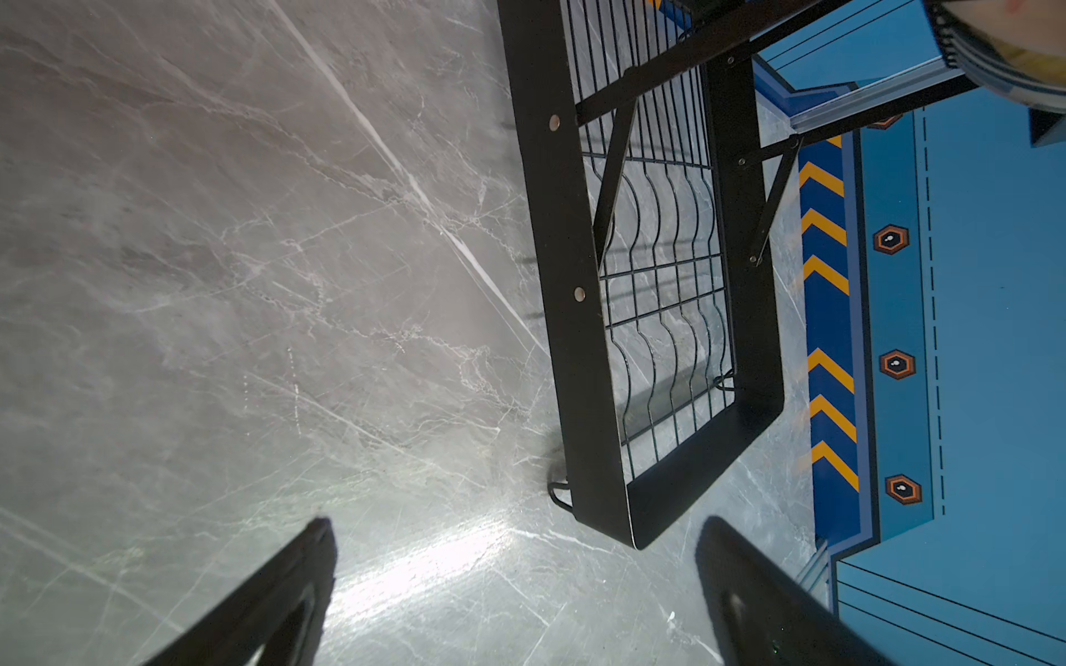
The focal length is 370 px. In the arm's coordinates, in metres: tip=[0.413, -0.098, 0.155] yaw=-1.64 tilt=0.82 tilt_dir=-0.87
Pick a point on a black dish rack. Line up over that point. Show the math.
Black dish rack: pixel (567, 259)
Going straight down, the gripper lands at: (367, 439)
Gap right in the image ~ 0.098 m
Gap up in the image ~ 0.098 m
Image right, in the arm's axes = (cos(yaw), sin(yaw)) = (cos(-1.64), sin(-1.64)) = (-0.069, -0.998)
Image up, in the arm's axes = (-sin(yaw), cos(yaw)) = (0.998, -0.069)
Move = gap right * image right + gap up * image up = 0.098 * (-0.069, -0.998) + 0.098 * (0.998, -0.069) = (0.091, -0.105) m
New position = tip + move = (0.413, -0.098) + (0.091, -0.105) = (0.504, -0.203) m
Distance to move = sqrt(0.091**2 + (-0.105)**2) = 0.139 m
Lined up already (within 0.02 m)? 0.139 >= 0.02, so no
